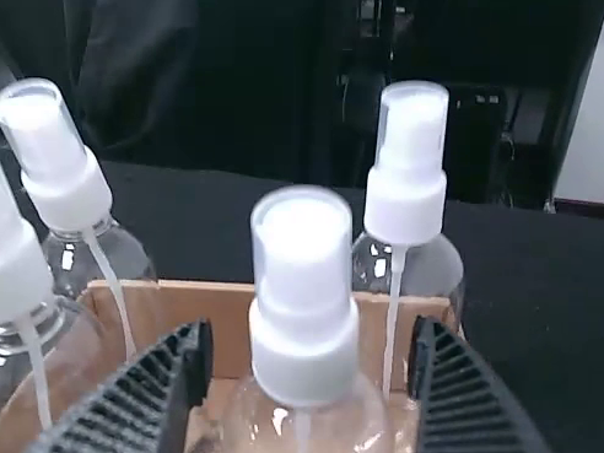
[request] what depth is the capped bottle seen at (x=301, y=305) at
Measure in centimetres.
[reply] approximately 9.7 cm
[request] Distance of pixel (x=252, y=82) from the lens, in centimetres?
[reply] approximately 64.9 cm
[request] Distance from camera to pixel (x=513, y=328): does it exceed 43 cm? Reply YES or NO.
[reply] NO
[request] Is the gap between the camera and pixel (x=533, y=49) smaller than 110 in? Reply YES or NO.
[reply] YES
